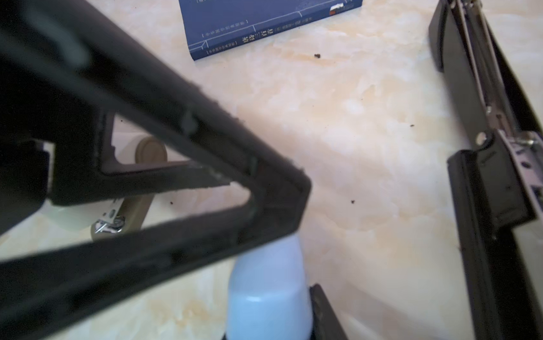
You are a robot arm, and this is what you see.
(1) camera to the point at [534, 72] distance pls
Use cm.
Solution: 14.7 cm
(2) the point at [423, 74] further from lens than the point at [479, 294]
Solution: yes
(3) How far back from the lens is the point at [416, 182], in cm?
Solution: 12.2 cm
